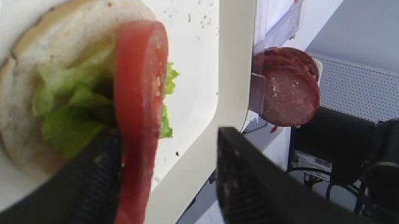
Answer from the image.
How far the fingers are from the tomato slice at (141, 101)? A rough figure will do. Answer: 0.02 m
